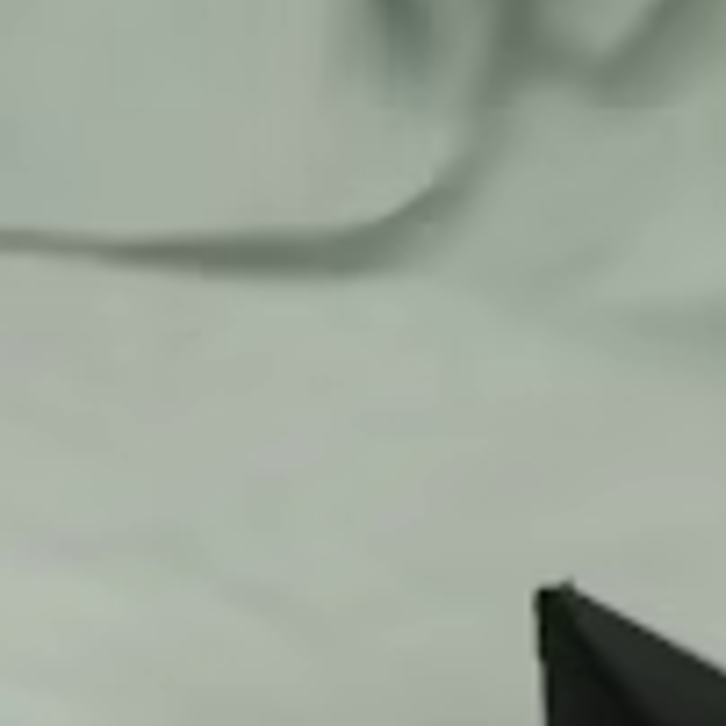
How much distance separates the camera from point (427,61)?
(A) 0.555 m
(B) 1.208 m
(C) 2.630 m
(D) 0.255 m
(D)
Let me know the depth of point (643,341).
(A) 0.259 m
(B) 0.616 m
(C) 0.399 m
(A)
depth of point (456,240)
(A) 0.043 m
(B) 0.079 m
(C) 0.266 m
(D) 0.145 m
(C)
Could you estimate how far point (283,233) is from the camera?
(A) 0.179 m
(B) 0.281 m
(B)
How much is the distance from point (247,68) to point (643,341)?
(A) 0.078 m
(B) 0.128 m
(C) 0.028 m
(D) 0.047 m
(A)
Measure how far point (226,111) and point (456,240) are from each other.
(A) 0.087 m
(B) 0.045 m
(B)
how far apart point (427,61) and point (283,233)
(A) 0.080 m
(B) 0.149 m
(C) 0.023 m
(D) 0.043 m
(D)
